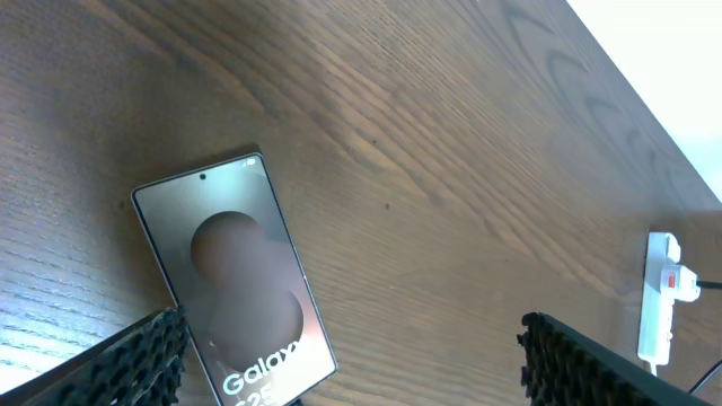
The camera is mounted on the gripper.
left or right the phone at (209, 210):
Left
gripper advance to level with the phone at (209, 210):
12 cm
